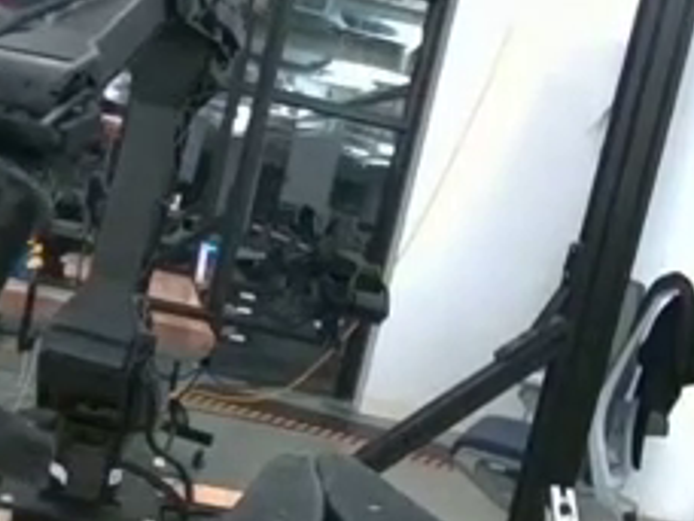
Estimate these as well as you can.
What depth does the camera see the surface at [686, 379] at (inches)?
Roughly 117.3 in from the viewpoint.
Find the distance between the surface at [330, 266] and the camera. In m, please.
2.199 m or so.
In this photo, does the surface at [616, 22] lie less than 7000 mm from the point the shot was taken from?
yes
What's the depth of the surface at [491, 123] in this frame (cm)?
It's 384.1 cm away.
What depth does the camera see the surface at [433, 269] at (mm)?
It's roughly 3792 mm from the lens.
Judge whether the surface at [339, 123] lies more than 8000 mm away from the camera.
no
